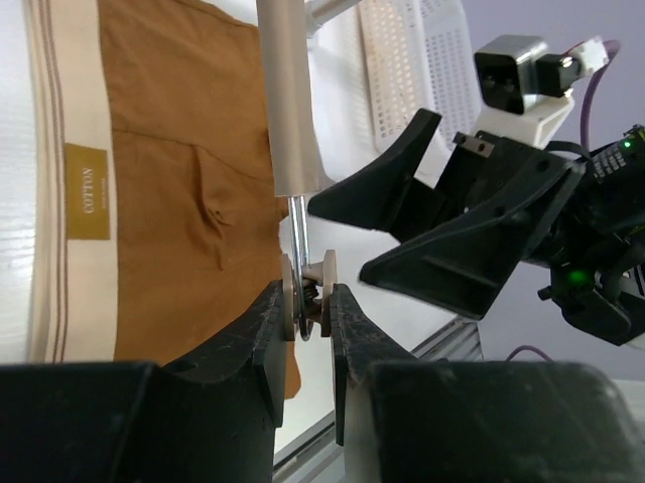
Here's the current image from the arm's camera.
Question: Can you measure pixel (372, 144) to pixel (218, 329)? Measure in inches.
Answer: 14.7 inches

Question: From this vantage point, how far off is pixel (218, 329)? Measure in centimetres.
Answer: 29.1 centimetres

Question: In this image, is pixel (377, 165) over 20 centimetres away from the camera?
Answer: yes

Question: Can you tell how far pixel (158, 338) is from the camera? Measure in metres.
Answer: 0.258 metres

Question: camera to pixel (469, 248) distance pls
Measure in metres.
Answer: 0.221 metres

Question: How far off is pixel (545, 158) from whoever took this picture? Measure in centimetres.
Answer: 20.9 centimetres

